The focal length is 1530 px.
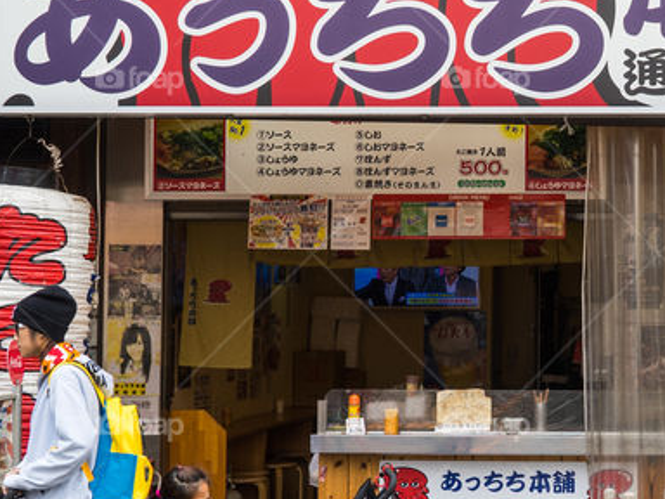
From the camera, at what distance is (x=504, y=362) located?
1292 cm

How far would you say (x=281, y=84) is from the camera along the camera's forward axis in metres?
8.83

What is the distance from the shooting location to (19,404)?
28.8 ft

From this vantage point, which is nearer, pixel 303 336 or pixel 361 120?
pixel 361 120

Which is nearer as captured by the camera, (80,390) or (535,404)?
(80,390)

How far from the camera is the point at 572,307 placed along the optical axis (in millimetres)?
12316

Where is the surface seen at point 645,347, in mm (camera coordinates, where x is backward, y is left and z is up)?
(-8909, -1840, -578)

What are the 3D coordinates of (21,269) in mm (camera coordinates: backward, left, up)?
(-9089, 1807, -112)

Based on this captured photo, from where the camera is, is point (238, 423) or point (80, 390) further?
point (238, 423)

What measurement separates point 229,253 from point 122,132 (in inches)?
52.3

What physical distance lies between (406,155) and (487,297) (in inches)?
113

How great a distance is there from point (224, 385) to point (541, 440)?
354 centimetres

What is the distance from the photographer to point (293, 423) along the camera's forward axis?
13.5 metres

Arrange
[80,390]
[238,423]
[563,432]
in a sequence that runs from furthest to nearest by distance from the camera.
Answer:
[238,423]
[563,432]
[80,390]

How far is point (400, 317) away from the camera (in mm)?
13486

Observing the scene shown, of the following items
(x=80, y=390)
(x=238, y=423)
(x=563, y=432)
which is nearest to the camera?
(x=80, y=390)

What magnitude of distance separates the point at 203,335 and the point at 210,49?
3.16 m

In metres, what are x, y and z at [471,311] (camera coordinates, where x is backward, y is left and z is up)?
(-12.81, -1.17, -0.52)

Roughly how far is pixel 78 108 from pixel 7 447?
1967mm

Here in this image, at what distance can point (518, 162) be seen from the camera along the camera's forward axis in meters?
10.2

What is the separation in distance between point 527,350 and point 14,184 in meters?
5.18

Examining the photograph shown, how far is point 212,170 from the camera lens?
10410mm

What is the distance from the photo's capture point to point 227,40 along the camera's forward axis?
8.88 m
